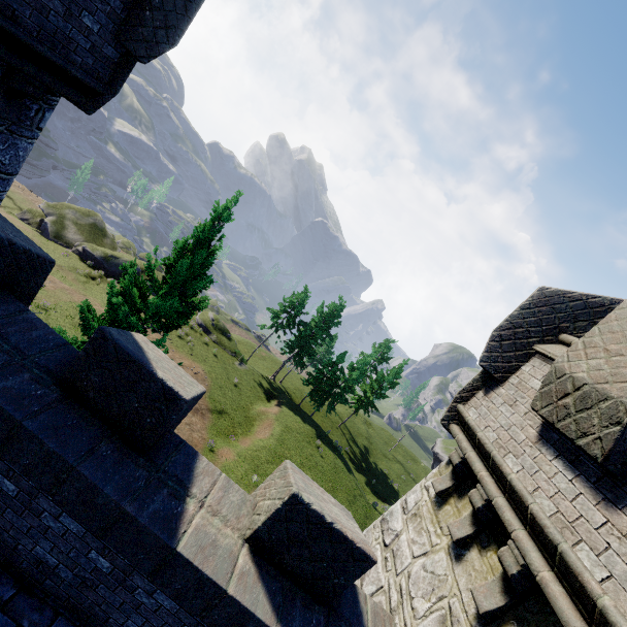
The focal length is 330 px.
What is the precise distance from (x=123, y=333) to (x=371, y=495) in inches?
1570

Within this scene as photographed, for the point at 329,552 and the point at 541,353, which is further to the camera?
the point at 541,353

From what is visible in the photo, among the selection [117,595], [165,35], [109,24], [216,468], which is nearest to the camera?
[117,595]

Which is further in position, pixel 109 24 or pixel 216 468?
pixel 109 24

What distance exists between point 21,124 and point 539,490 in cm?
977

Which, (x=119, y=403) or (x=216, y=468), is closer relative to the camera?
(x=119, y=403)

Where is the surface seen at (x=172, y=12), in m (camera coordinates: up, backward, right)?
(5.18, -5.80, -2.43)

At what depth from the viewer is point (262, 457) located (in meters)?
26.1

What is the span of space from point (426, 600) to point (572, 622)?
2283 mm

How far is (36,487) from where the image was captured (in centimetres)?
350

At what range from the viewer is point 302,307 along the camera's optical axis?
38957 millimetres

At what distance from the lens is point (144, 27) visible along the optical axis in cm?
574

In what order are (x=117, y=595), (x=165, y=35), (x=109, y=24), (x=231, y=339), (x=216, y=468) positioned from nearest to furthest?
(x=117, y=595) → (x=216, y=468) → (x=109, y=24) → (x=165, y=35) → (x=231, y=339)

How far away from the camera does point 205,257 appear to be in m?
10.0

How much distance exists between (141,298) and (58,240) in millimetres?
39263

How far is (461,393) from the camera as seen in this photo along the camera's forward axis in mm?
6416

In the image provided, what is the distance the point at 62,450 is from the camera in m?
3.43

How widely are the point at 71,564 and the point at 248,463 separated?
2281cm

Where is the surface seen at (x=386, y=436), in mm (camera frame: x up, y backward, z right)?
(-21176, -56089, 12426)

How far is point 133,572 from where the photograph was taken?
3.54 metres

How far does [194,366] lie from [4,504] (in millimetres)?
29896

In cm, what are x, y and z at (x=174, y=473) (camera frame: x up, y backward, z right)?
(-203, -413, -176)

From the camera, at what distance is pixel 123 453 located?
3.88 meters
